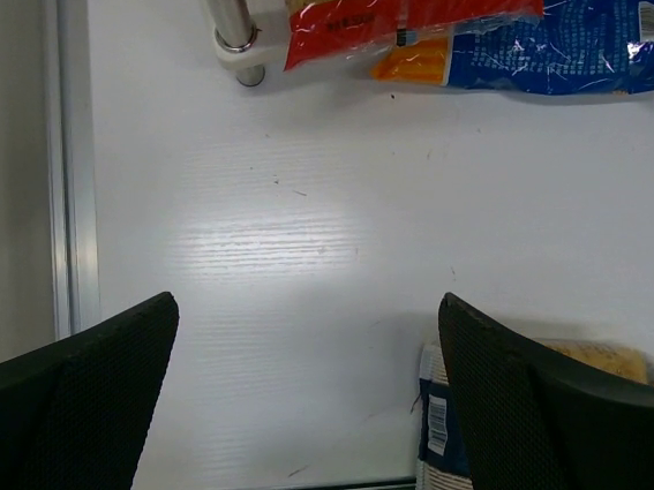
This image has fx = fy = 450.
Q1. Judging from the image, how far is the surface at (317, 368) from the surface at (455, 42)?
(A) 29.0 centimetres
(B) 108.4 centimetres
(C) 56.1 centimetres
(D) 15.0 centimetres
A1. A

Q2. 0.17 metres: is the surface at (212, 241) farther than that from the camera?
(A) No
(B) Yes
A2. B

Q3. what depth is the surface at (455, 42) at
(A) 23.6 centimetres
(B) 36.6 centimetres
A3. B

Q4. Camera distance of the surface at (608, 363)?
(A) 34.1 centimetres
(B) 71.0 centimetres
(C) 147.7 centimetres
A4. A

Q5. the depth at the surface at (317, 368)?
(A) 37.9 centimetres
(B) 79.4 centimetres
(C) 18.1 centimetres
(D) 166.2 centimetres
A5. A

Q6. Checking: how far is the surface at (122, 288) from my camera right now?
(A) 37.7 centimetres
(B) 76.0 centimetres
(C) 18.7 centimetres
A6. A

